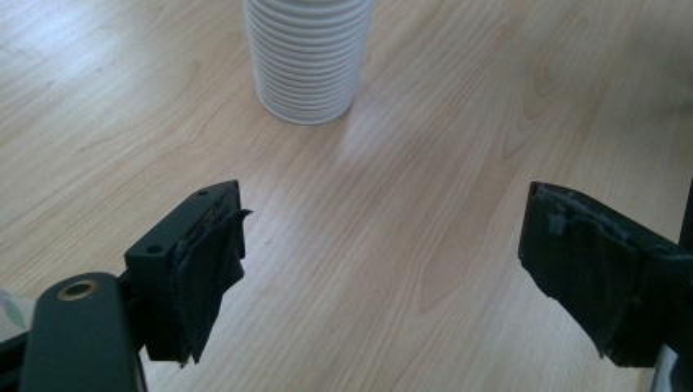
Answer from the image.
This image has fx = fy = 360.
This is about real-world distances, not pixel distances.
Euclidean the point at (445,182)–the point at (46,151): 25.1 cm
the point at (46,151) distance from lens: 21.4 cm
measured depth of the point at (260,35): 18.9 cm
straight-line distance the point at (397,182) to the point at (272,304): 10.9 cm
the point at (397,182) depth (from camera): 23.2 cm
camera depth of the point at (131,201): 20.6 cm
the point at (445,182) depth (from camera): 23.6 cm
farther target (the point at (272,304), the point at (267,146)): The point at (267,146)
